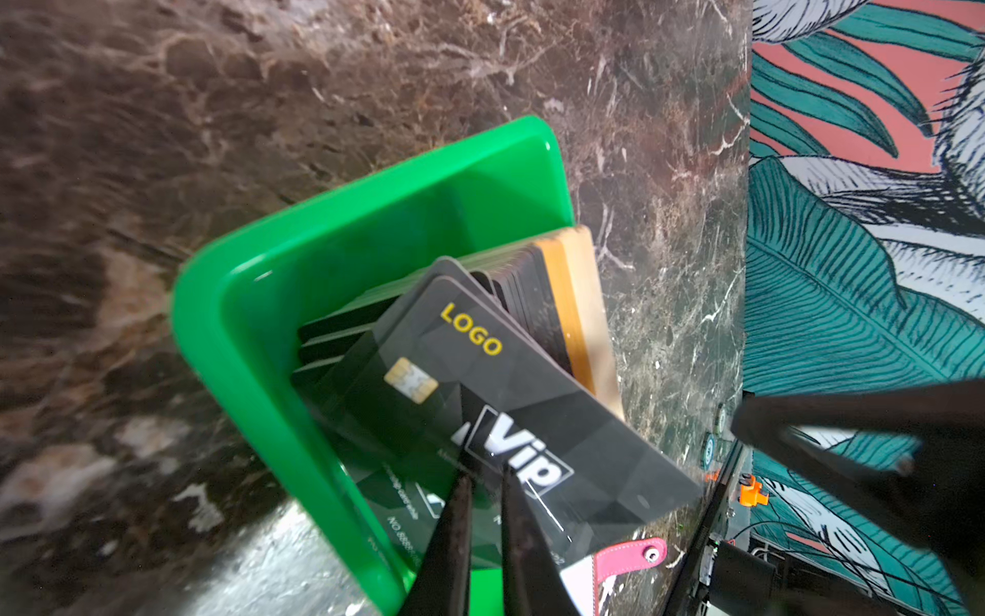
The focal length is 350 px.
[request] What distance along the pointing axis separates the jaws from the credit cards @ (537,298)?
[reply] ~2.0 centimeters
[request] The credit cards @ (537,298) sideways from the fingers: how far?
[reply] 1.6 centimeters to the right
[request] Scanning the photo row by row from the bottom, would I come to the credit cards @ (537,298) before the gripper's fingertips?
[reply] no
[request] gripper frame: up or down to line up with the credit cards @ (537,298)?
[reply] up
